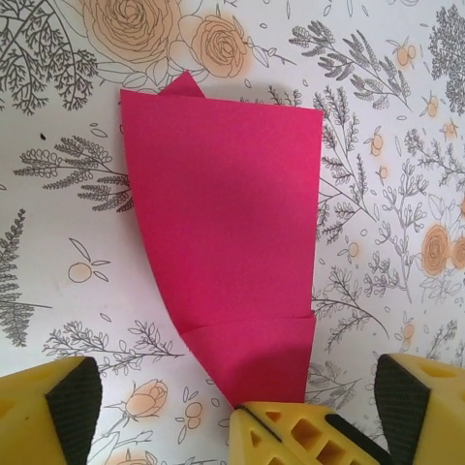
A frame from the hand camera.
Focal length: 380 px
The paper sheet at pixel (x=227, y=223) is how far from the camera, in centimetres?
17.2cm
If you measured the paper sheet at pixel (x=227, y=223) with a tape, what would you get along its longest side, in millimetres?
134mm
